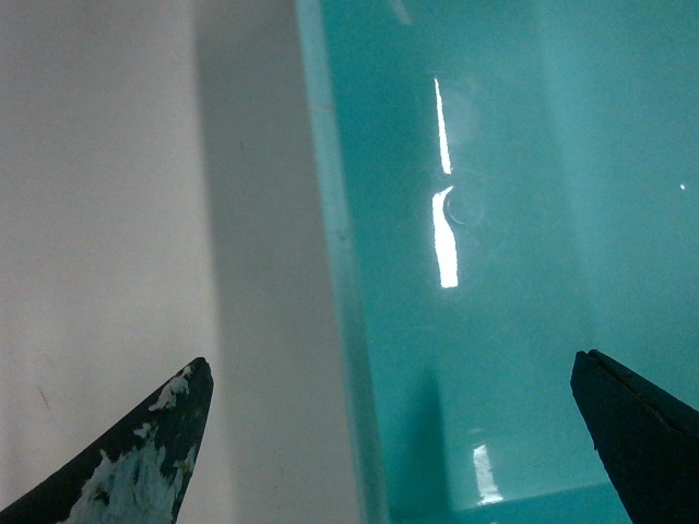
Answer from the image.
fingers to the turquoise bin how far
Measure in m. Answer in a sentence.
The gap between the jaw tips and the turquoise bin is about 0.119 m.
